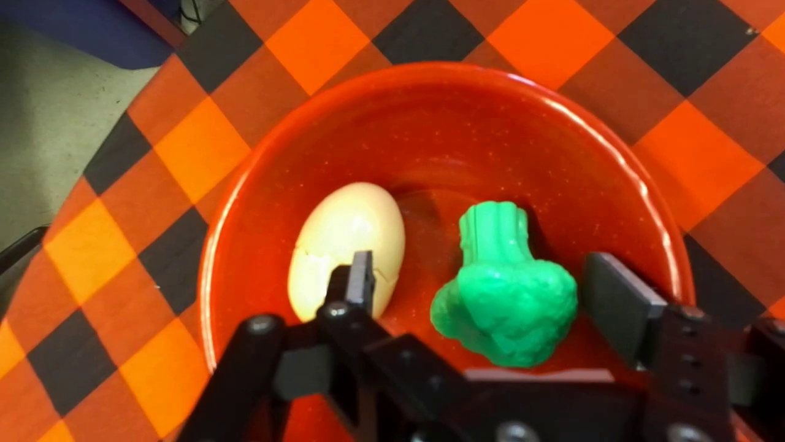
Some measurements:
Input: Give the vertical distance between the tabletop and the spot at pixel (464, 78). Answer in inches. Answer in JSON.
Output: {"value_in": 2.2}
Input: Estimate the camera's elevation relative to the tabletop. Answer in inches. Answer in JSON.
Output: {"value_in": 8.0}
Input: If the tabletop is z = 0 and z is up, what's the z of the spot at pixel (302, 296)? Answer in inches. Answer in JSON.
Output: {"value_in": 1.6}
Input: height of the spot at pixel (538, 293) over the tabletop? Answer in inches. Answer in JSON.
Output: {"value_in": 2.1}
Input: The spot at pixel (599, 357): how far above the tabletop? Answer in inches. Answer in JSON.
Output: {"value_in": 1.4}
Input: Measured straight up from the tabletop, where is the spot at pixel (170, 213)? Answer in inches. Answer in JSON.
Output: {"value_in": 0.0}
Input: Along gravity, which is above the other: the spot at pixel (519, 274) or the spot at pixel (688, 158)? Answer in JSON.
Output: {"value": "spot at pixel (519, 274)"}
